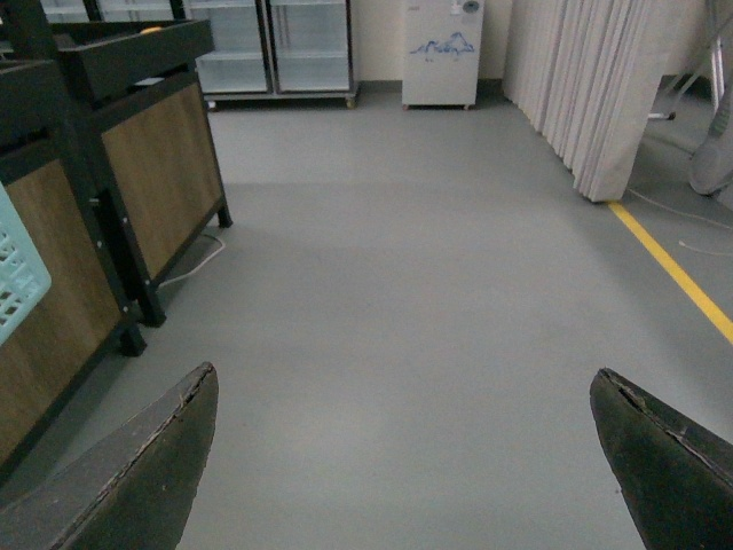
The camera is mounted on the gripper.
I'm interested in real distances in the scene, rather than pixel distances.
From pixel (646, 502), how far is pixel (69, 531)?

9.3 cm or so.

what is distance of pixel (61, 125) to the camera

Depth: 91.3 cm.

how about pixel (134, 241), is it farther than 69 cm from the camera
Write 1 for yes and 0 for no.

1

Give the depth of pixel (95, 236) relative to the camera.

That's 102.5 cm.

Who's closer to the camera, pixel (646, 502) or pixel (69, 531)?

Should be pixel (69, 531).

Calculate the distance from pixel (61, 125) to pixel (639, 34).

approx 179.0 cm

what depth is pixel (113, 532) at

6.5 cm from the camera.

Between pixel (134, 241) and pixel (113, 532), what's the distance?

~121.3 cm

